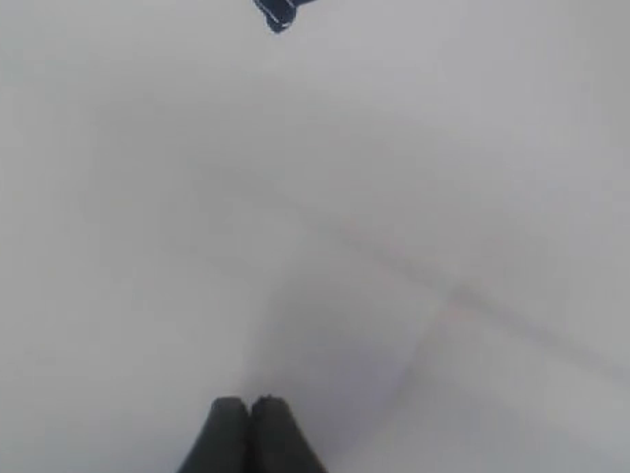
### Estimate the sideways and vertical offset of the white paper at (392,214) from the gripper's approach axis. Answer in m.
0.032 right, 0.032 up

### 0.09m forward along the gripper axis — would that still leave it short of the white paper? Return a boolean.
false

